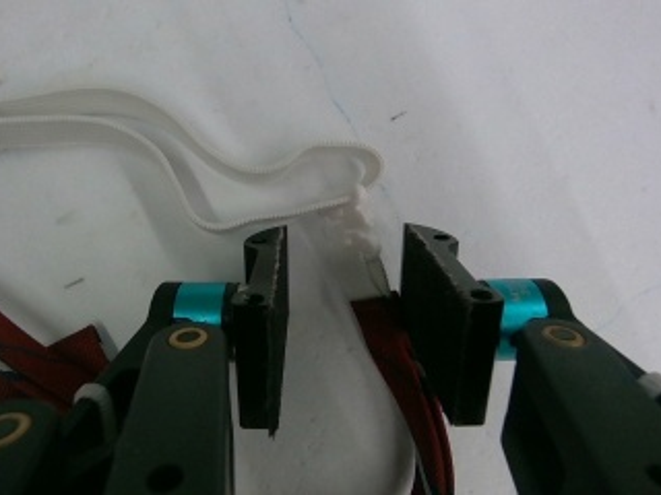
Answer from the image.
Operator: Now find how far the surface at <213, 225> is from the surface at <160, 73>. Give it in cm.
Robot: 3.9 cm.
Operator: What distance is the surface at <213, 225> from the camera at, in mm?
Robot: 107 mm.
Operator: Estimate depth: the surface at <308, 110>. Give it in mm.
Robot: 113 mm.
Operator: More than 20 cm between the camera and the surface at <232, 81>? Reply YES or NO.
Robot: NO.
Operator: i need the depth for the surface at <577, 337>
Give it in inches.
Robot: 2.7 in.
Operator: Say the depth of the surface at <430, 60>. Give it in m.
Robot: 0.120 m.
